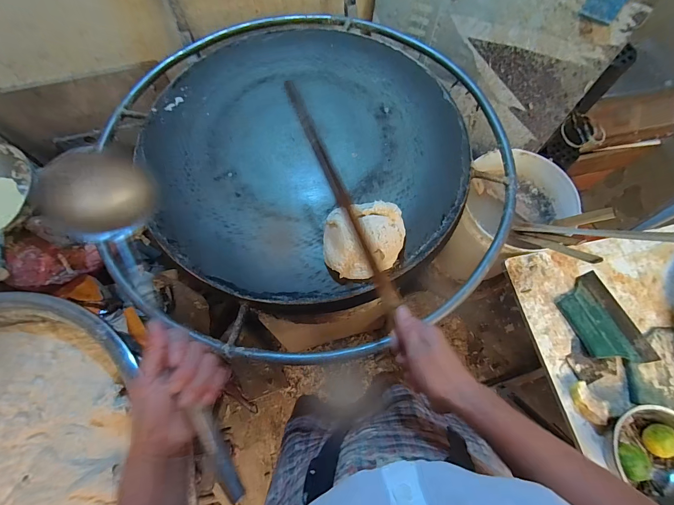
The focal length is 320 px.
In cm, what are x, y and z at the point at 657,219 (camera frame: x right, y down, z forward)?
(109.7, -11.2, 108.8)

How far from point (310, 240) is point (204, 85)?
431 millimetres

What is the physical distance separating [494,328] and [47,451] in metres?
1.38

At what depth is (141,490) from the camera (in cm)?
27.4

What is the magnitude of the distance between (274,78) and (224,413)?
117.7 cm

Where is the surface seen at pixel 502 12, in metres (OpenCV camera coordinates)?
(0.393, -0.571, 0.755)

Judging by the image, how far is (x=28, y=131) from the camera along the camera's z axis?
37.06 inches

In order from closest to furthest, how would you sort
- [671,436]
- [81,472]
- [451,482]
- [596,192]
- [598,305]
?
[451,482] → [81,472] → [671,436] → [598,305] → [596,192]

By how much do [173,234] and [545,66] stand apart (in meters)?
0.93

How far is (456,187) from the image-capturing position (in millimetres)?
586

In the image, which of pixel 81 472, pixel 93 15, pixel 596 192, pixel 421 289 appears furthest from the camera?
pixel 596 192

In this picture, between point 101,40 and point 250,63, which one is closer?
point 250,63

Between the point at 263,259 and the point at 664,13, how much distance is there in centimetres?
169.4

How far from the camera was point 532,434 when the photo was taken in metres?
0.32

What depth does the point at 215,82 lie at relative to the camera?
2.231 feet

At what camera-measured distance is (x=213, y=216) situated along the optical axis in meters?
0.57

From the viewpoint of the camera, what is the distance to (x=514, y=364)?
4.119 feet

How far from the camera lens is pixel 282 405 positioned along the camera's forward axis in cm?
123.6

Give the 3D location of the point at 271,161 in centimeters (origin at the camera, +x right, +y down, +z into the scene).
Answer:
(-12.3, -17.3, 59.9)

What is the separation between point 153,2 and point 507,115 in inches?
38.64

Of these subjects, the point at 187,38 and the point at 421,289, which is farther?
the point at 421,289

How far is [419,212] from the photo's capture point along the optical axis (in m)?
0.57

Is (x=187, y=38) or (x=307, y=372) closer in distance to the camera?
(x=187, y=38)
